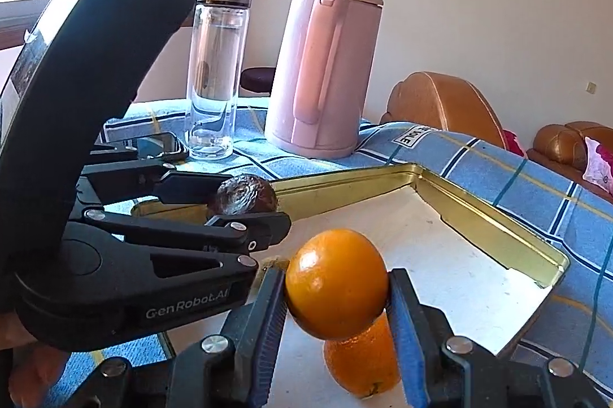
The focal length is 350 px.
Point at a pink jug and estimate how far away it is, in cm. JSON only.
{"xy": [318, 96], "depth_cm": 38.5}
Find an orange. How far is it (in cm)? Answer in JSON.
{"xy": [337, 283], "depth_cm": 10.3}
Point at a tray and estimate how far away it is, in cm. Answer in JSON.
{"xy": [469, 259], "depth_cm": 29.6}
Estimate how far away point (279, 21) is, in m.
2.322
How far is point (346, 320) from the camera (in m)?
0.102
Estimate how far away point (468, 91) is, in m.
1.368
